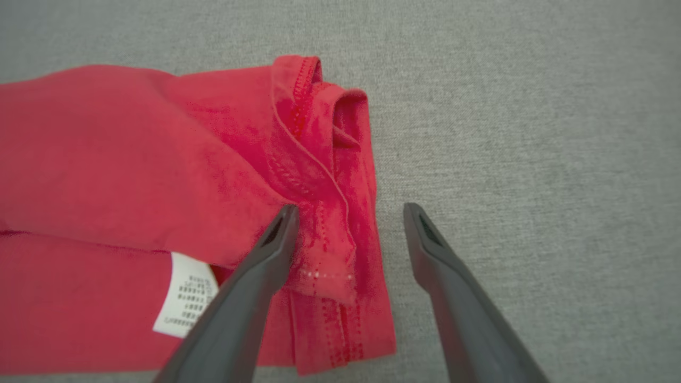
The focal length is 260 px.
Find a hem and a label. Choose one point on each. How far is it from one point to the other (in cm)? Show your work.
Hem: at (330, 159), depth ≈ 10.4 cm
Label: at (184, 302), depth ≈ 9.9 cm
Offset in the image plane ≈ 7.9 cm
Depth offset = 10.4 - 9.9 = 0.5 cm
Distance = sqrt(offset in the image plane^2 + depth offset^2) = sqrt(7.9^2 + 0.5^2) = 7.9 cm
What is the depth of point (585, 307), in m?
0.096
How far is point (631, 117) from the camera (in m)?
0.122
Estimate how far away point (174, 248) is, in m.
0.101
